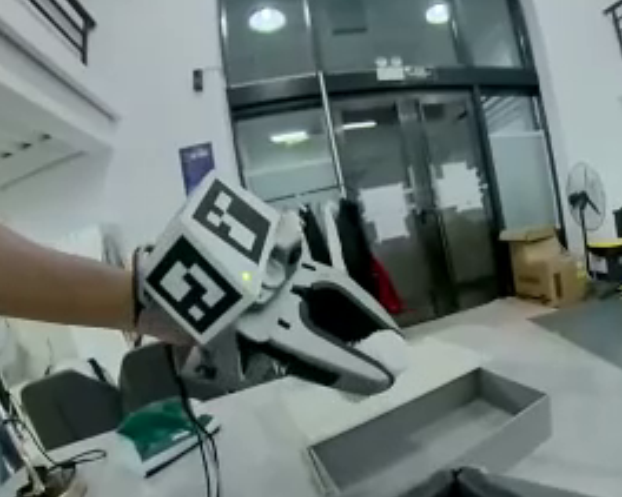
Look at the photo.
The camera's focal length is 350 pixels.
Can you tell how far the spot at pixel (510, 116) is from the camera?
3.56 metres

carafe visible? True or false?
false

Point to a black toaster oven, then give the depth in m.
black toaster oven not found

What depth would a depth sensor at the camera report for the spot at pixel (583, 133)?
3.19 metres

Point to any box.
(425, 427)

